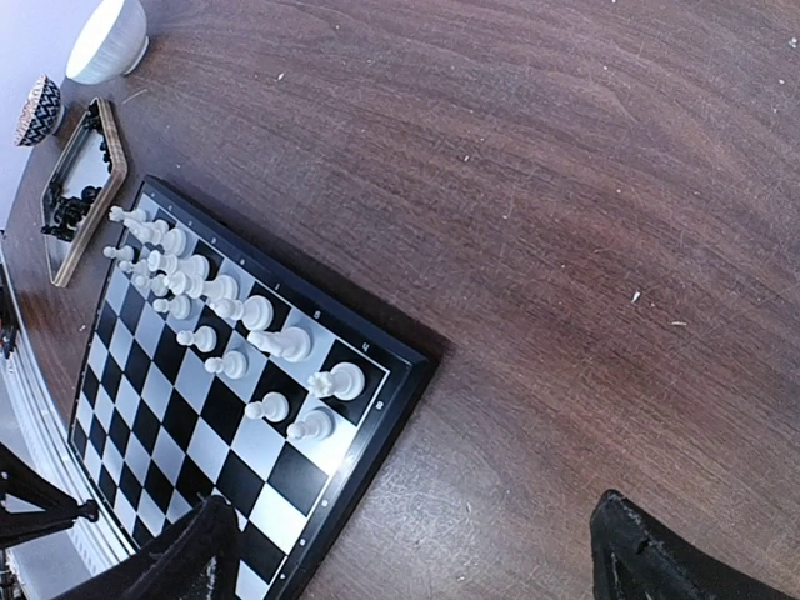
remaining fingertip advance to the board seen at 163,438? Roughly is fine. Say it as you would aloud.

Thirteen centimetres

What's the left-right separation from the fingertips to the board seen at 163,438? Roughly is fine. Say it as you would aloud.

Seventeen centimetres to the left

